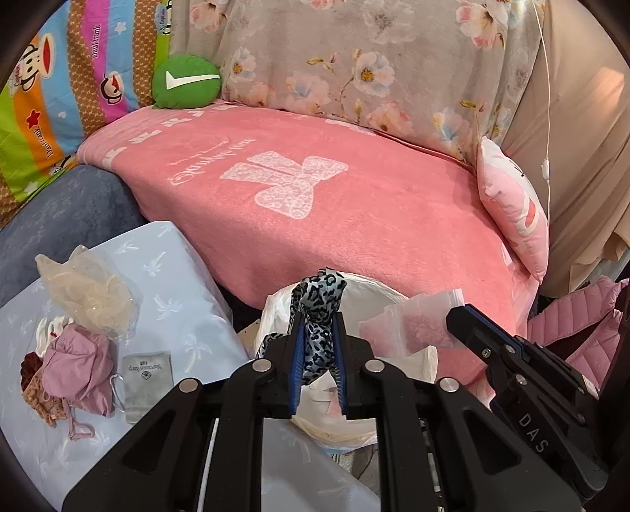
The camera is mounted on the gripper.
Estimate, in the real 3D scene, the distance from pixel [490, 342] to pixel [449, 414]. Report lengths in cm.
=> 7.6cm.
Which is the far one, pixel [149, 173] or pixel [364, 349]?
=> Pixel [149, 173].
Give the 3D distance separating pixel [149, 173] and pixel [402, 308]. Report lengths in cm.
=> 60.2cm.
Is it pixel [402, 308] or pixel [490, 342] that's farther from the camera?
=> Pixel [402, 308].
